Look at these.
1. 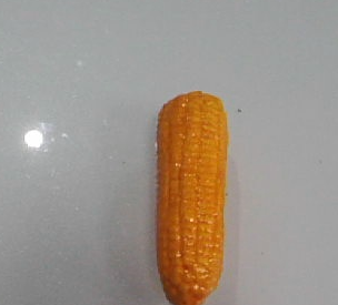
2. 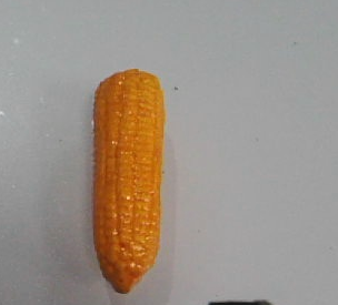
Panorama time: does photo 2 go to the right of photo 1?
Yes
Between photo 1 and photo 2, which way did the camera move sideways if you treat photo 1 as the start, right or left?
Right
